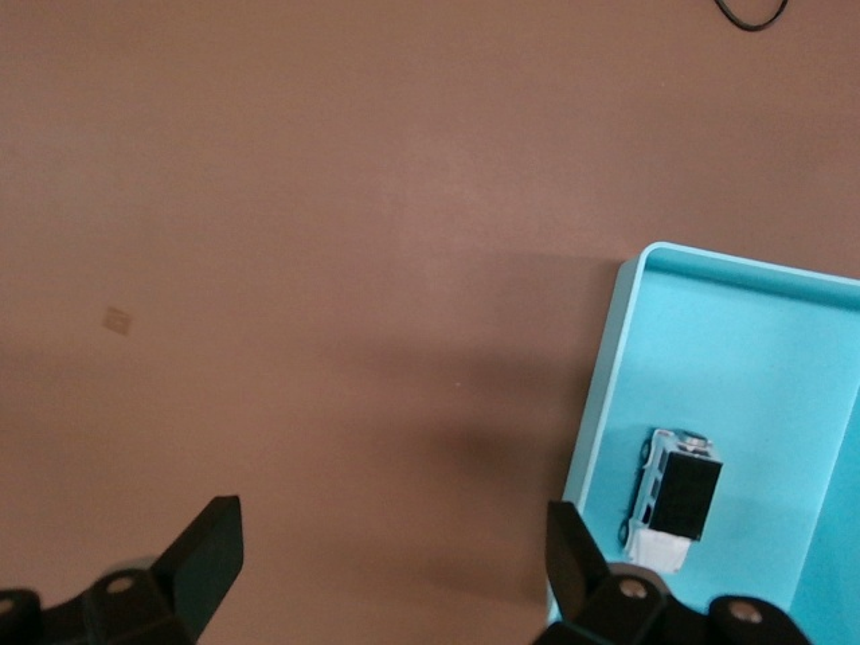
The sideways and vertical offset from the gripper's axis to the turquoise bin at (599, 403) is 14.0 cm to the right and 2.8 cm down.
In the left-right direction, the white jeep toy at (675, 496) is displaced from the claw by 21.3 cm to the right.
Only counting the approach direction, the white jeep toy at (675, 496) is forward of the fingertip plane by 24.9 cm.
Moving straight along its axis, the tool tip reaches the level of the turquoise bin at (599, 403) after 23.1 cm.
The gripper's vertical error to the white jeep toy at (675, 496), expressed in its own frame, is 11.2 cm down.
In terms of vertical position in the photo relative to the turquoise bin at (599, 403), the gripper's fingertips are further down.
